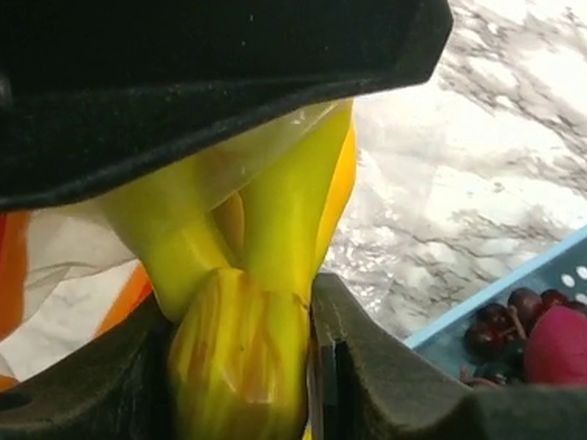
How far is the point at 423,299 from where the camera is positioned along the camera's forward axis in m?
0.402

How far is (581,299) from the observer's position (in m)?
0.392

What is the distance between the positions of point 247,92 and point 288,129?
2.8 centimetres

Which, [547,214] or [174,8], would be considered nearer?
[174,8]

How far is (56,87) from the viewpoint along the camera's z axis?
61 millimetres

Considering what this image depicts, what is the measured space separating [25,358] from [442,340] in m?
0.248

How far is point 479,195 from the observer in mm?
442

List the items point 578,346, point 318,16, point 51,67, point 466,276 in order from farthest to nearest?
point 466,276 > point 578,346 > point 318,16 > point 51,67

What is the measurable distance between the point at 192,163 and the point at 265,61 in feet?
0.091

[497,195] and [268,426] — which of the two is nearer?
[268,426]

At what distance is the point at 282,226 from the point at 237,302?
16 millimetres

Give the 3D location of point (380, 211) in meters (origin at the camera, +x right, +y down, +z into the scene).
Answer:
(0.059, -0.006, 0.422)

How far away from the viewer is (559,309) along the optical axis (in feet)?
0.976

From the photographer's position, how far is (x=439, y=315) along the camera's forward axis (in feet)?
1.311

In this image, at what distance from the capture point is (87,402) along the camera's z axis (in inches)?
2.82

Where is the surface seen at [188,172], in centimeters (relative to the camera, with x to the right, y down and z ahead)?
(-1.7, -0.8, 10.1)

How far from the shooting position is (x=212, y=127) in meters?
0.074

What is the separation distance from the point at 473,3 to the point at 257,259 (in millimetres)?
477

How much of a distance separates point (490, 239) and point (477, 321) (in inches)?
2.94

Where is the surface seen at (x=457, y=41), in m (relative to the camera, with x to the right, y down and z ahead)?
(0.134, -0.146, 0.496)

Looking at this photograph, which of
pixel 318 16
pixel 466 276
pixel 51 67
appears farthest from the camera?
pixel 466 276

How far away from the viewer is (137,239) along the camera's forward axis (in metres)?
0.106

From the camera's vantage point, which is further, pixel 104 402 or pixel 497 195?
pixel 497 195
